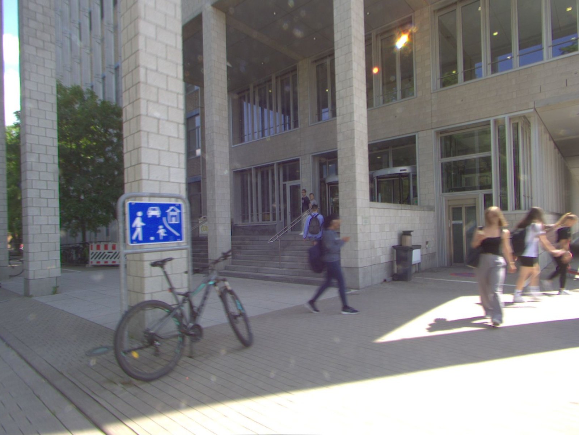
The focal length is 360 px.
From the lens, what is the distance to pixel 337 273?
5698 millimetres

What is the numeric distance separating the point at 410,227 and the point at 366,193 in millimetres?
2773

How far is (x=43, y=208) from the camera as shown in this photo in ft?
26.8

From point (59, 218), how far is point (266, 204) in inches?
460

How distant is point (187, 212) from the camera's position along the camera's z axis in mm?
3939

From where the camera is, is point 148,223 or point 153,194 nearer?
point 148,223

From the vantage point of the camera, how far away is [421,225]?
11638 mm

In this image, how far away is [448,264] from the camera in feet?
42.2

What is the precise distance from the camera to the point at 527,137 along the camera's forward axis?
12802 mm

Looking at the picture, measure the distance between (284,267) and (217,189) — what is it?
3.56 meters

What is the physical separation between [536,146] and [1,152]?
57.5ft

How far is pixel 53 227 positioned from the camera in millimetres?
8306

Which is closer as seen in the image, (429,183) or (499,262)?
(499,262)

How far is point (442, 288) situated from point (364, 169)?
329 centimetres

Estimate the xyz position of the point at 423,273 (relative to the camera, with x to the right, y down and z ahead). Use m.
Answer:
(4.14, 1.67, 11.15)

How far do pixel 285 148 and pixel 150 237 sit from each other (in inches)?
553

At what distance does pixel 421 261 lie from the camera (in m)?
11.2

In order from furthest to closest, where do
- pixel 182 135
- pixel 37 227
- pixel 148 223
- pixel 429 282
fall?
pixel 429 282 → pixel 37 227 → pixel 182 135 → pixel 148 223

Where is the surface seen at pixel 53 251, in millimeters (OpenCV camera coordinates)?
(-5666, 783, 8286)

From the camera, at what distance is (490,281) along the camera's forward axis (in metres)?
5.25

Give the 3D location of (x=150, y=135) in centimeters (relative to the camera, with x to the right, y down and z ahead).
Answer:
(-180, -101, 455)

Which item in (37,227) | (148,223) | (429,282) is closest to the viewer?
(148,223)

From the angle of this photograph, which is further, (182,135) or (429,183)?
(429,183)
